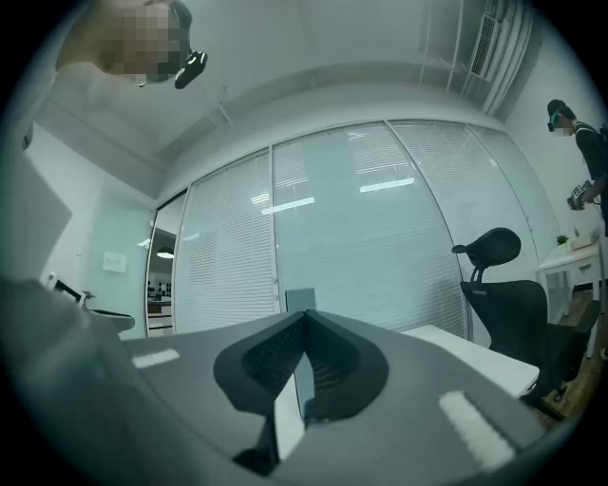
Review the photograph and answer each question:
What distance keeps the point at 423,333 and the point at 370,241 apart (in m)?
0.58

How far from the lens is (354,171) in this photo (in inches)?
35.92

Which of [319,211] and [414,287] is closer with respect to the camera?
[414,287]

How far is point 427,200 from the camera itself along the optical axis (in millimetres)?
727

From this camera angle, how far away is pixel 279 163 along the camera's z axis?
110.9cm

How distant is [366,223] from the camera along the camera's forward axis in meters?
0.79

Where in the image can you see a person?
(581,143)

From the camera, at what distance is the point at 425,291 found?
607mm

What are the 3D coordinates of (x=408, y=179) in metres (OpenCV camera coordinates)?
(0.698, -0.409, 0.796)

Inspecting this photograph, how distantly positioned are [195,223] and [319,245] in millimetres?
1232

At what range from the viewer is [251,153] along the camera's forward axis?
4.031 ft

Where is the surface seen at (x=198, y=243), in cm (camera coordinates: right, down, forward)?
(-95.3, 2.6, 110.8)

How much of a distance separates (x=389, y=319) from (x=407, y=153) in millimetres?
1147

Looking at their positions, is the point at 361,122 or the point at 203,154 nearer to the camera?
the point at 361,122

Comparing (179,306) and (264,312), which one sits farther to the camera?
(179,306)

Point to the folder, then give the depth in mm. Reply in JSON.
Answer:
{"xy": [301, 299], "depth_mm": 267}

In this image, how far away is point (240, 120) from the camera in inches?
62.76

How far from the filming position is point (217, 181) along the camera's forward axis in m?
1.30

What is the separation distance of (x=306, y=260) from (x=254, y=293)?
39.4cm
